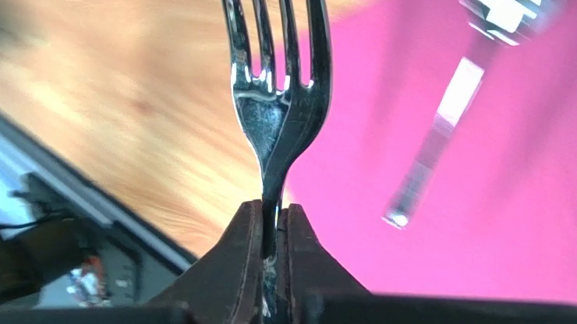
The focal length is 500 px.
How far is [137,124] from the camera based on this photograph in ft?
1.36

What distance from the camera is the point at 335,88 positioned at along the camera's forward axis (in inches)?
11.12

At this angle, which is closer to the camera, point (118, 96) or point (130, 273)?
point (118, 96)

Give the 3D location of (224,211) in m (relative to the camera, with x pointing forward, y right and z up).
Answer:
(0.386, -0.049, -0.038)

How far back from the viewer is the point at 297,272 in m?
0.09

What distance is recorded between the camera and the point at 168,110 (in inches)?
15.04

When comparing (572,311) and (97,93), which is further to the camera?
(97,93)

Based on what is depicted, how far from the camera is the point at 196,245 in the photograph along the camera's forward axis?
42.8 cm

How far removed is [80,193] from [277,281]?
1.561 feet

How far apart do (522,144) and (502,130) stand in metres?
0.01

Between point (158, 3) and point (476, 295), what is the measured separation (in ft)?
0.90

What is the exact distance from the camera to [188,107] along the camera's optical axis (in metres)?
0.37

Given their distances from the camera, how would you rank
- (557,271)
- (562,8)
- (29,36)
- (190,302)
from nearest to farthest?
(190,302) → (562,8) → (557,271) → (29,36)

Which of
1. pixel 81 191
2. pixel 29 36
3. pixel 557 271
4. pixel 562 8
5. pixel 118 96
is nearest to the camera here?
pixel 562 8

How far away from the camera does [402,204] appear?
0.934 feet

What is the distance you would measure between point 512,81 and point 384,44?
0.06 metres

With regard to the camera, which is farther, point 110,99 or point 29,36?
point 29,36

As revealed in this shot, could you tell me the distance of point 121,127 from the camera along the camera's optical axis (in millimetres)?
431

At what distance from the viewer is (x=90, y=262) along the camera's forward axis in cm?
53.1

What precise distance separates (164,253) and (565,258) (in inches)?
13.05

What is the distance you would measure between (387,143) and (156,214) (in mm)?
251

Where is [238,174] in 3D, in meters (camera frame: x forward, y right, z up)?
(0.361, -0.036, -0.009)

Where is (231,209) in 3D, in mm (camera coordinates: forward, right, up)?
(381, -44, -36)
